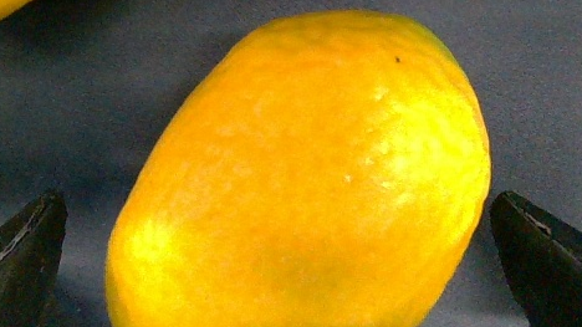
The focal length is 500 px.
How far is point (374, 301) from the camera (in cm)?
7.1
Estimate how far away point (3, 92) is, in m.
0.12
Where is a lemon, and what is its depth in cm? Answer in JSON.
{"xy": [299, 219], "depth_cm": 6.9}
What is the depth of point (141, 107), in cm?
12.2
